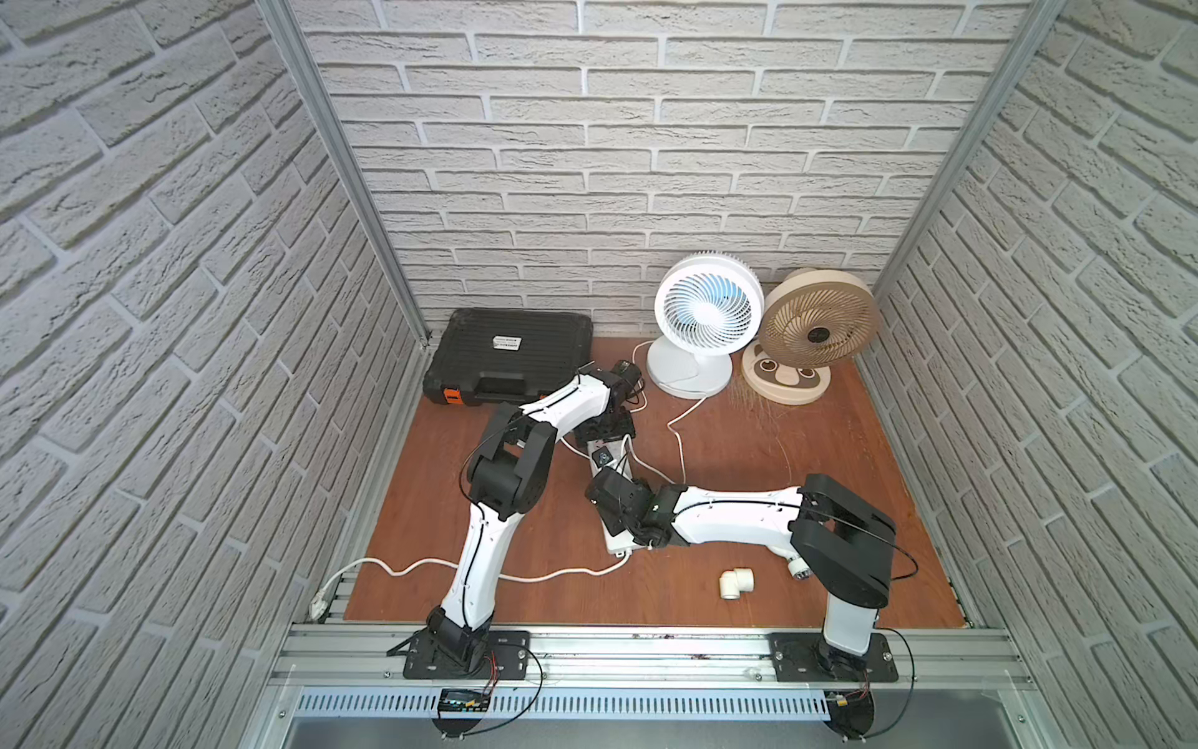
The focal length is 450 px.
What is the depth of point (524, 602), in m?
0.818
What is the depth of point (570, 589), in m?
0.824
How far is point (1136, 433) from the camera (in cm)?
57.9
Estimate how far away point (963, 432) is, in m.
0.875
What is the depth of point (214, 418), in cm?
61.3
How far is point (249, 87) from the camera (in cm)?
66.8
